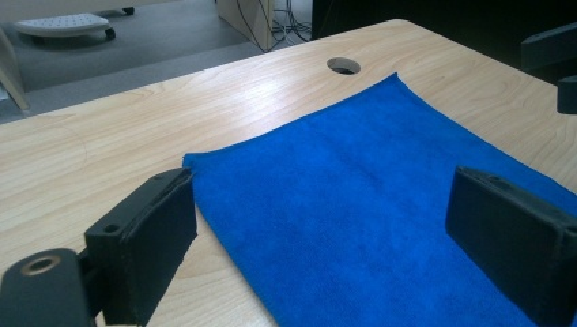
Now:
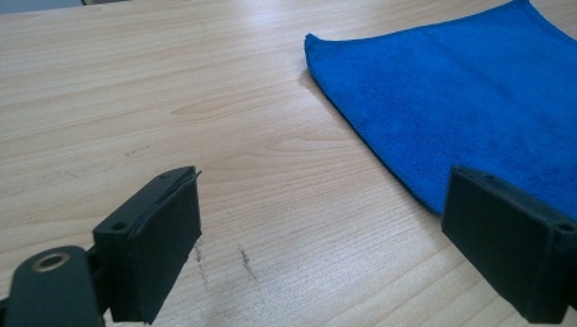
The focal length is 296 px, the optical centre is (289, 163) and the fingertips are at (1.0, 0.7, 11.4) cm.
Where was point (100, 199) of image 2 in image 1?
out of view
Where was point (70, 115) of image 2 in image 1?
out of view
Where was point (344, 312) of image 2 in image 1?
out of view
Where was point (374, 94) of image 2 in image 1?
[254, 207]
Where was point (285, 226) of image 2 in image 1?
out of view
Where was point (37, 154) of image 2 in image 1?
out of view
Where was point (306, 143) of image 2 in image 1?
[181, 283]
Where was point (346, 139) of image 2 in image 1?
[221, 269]
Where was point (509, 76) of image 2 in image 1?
[382, 162]
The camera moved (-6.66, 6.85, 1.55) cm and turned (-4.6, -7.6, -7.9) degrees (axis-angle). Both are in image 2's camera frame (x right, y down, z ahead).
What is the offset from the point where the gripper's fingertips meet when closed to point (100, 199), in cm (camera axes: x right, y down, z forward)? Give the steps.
Same point in image 1: out of view, so can't triangulate
Depth ≈ 15.9 cm
Right of the camera ≈ -10.3 cm
Down from the camera ≈ 2.0 cm
Offset = (right, down, depth) - fingertips = (-10.3, 2.0, 15.9) - (1.0, 0.7, 11.4) = (-11.3, 1.3, 4.5) cm
Would closing now pinch that exact spot? no
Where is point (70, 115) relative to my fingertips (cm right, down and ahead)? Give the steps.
Same point in image 1: out of view, so can't triangulate
Depth ≈ 19.6 cm
Right of the camera ≈ -14.7 cm
Down from the camera ≈ -3.2 cm
Offset = (right, down, depth) - fingertips = (-14.7, -3.2, 19.6) - (1.0, 0.7, 11.4) = (-15.7, -3.9, 8.2) cm
Would closing now pinch that exact spot? no
